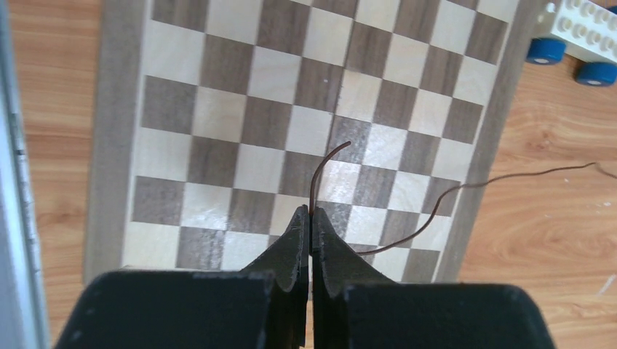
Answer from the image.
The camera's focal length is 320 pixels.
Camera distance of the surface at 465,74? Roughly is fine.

0.23 m

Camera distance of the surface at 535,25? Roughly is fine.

0.24 m

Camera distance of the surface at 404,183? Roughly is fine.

0.24 m

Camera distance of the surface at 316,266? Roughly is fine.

0.08 m

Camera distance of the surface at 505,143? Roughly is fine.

0.29 m

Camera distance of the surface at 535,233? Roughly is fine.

0.32 m

